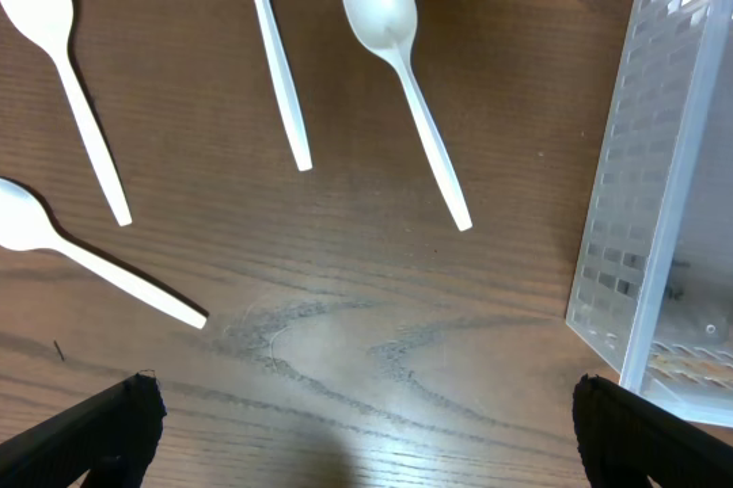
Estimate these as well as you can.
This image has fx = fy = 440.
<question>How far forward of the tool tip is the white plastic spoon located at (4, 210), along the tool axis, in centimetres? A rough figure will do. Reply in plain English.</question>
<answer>The axial distance from the jaws to the white plastic spoon located at (4, 210) is 17cm.</answer>
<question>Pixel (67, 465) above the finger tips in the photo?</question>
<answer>No.</answer>
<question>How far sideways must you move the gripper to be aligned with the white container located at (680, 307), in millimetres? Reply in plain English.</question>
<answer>The lateral shift required before the jaws line up with the white container located at (680, 307) is 196mm to the right.</answer>
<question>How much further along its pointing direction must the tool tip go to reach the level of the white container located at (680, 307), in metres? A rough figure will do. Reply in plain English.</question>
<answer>The fingertips would draw level with the white container located at (680, 307) after a forward move of 0.15m.</answer>
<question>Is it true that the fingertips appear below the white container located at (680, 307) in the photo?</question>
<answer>Yes.</answer>
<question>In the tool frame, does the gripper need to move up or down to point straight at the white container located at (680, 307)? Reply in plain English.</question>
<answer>In gripper coordinates, pointing straight at the white container located at (680, 307) requires the gripper to move down.</answer>
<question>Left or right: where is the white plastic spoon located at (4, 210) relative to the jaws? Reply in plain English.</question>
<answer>To center on the white plastic spoon located at (4, 210), the arm must translate left.</answer>
